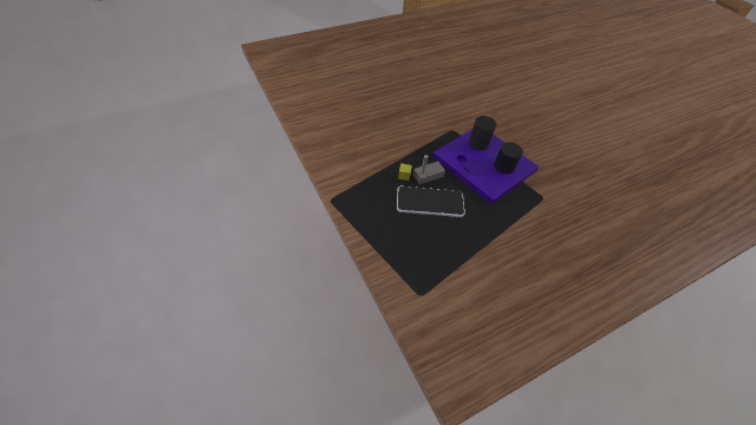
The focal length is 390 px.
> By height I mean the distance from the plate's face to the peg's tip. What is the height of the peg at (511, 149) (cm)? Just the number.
5.4
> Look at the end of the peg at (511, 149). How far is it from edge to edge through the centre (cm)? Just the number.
5.1
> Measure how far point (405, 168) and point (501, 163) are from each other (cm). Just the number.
22.3
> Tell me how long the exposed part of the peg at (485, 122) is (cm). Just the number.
6.7
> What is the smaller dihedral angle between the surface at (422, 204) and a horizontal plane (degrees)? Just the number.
0
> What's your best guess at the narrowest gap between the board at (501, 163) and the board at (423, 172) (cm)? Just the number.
1.7
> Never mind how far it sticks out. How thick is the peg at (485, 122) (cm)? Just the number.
5.1
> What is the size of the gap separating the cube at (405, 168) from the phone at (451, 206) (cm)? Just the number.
2.4
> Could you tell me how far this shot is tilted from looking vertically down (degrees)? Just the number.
37
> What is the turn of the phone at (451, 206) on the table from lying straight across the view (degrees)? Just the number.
3
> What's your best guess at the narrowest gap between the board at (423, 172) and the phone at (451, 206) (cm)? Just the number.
1.5
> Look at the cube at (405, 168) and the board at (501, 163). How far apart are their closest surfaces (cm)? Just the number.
8.2
